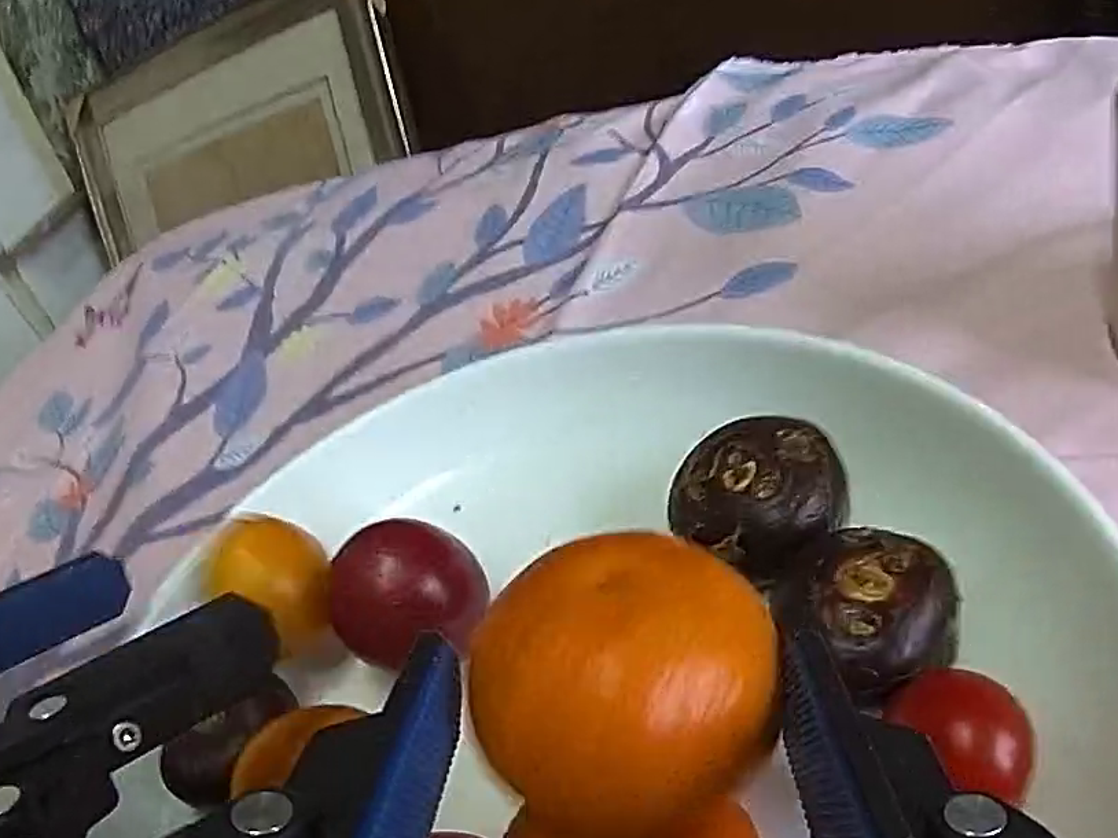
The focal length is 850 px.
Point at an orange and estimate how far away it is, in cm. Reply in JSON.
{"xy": [621, 690], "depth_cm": 10.1}
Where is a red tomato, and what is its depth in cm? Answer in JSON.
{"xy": [973, 720], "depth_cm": 13.0}
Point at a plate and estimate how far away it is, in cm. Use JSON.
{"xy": [552, 441], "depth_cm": 23.7}
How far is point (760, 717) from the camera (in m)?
0.108
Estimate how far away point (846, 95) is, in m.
0.360
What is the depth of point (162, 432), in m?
0.341
